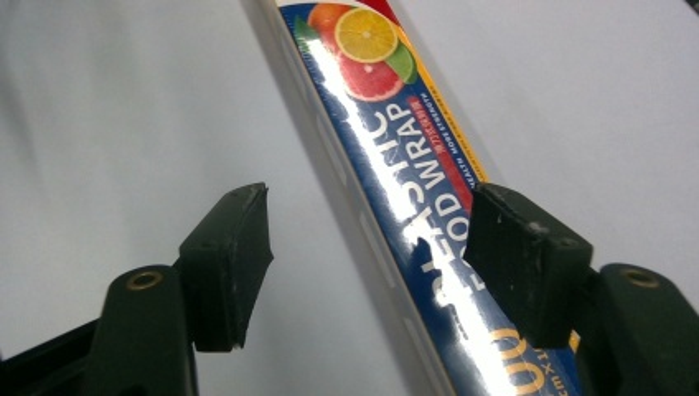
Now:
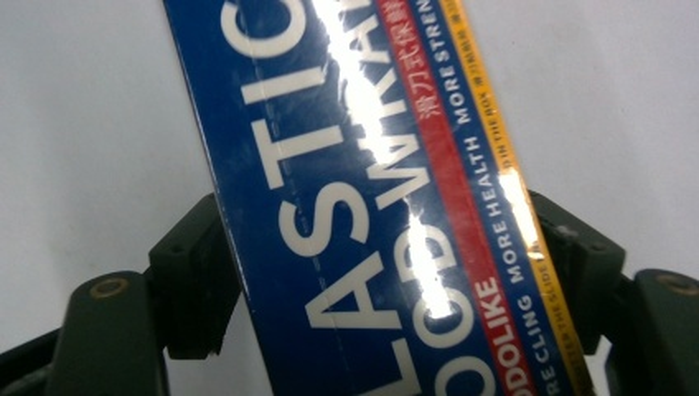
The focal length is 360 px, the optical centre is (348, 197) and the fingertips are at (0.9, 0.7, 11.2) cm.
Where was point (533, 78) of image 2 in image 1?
[499, 127]
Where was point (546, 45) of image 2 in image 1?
[504, 108]
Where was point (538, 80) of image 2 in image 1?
[502, 127]
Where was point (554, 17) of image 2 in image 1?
[506, 91]
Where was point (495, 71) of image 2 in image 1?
[475, 125]
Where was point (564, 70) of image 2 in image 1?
[517, 120]
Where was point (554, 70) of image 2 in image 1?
[511, 121]
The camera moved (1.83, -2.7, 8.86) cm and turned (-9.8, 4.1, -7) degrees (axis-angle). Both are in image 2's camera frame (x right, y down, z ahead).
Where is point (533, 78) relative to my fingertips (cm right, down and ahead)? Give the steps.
Same point in image 1: (499, 127)
Lens distortion: small
Corrected for the turn = (499, 127) rotated by (9.8, -4.1, 7) degrees = (487, 82)
Parallax in x = 487 - 533 = -46 px
Pixels from centre = 487 - 348 = 139 px
Depth = (focal length * move right - pixels from centre * move ahead) / parallax = (360 * 1.83 - 139 * 8.86) / (-46) = (658.8 - 1231.54) / (-46) = -572.74 / (-46) = 12.5 cm
Right of the camera = (x - centre x) * depth / focal length = (533 - 348) * 12.5 / 360 = 6.4 cm
Down from the camera = (y - centre y) * depth / focal length = (78 - 197) * 12.5 / 360 = -4.1 cm
From the fingertips = (right, down, depth) - fingertips = (6.4, -4.1, 12.5) - (0.9, 0.7, 11.2) = (5.5, -4.8, 1.3) cm
Between the fingers? no
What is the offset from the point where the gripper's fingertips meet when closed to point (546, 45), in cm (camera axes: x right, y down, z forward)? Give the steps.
Same point in image 1: (504, 108)
Lens distortion: small
Corrected for the turn = (504, 108) rotated by (9.8, -4.1, 7) degrees = (495, 62)
Parallax in x = 495 - 546 = -51 px
Pixels from centre = 495 - 348 = 147 px
Depth = (focal length * move right - pixels from centre * move ahead) / parallax = (360 * 1.83 - 147 * 8.86) / (-51) = (658.8 - 1302.42) / (-51) = -643.62 / (-51) = 12.6 cm
Right of the camera = (x - centre x) * depth / focal length = (546 - 348) * 12.6 / 360 = 6.9 cm
Down from the camera = (y - centre y) * depth / focal length = (45 - 197) * 12.6 / 360 = -5.3 cm
From the fingertips = (right, down, depth) - fingertips = (6.9, -5.3, 12.6) - (0.9, 0.7, 11.2) = (6.0, -6.0, 1.4) cm
Between the fingers? no
